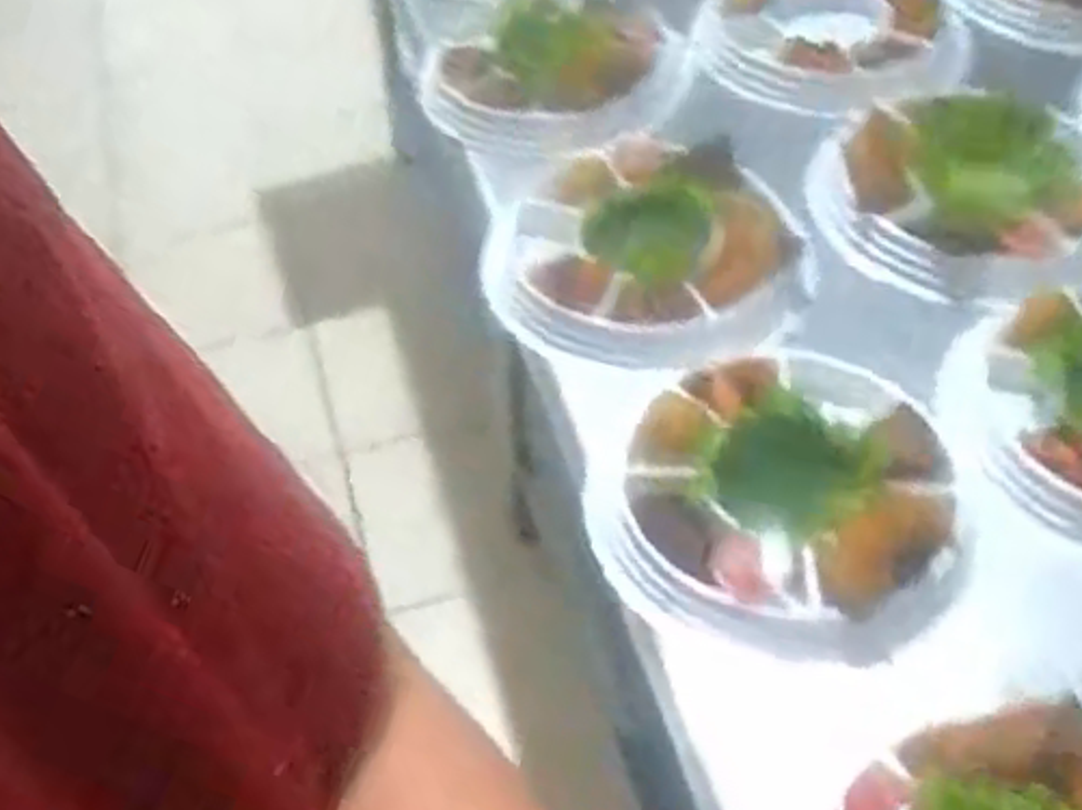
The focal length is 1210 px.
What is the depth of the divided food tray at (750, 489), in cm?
71.7
